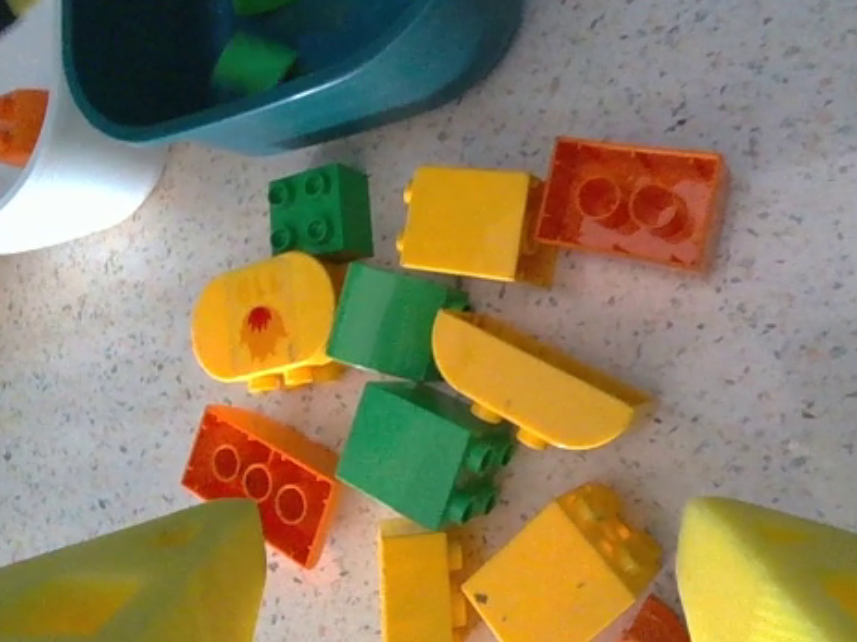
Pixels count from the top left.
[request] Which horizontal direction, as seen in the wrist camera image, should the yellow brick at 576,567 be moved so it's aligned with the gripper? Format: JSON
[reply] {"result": "left"}
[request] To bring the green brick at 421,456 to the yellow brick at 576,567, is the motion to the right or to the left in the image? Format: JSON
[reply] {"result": "right"}
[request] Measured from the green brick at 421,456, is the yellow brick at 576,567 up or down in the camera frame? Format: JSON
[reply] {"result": "down"}
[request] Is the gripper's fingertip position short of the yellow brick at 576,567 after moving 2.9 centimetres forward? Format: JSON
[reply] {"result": true}
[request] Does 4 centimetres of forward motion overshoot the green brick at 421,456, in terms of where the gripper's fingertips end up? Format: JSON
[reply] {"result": false}
